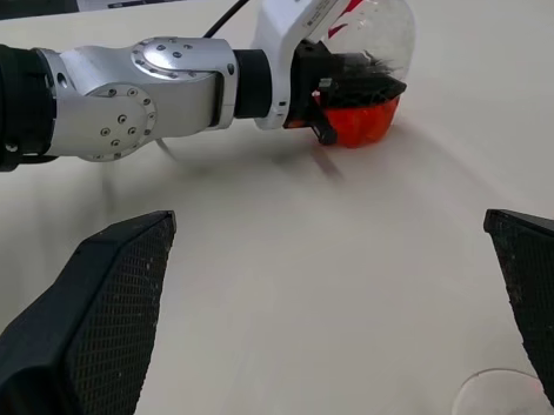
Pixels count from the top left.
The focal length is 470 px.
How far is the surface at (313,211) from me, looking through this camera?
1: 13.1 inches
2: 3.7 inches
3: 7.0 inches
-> 1
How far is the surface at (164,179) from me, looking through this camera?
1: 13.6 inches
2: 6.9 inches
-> 1
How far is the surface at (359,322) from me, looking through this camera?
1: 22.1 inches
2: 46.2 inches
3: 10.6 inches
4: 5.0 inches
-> 3
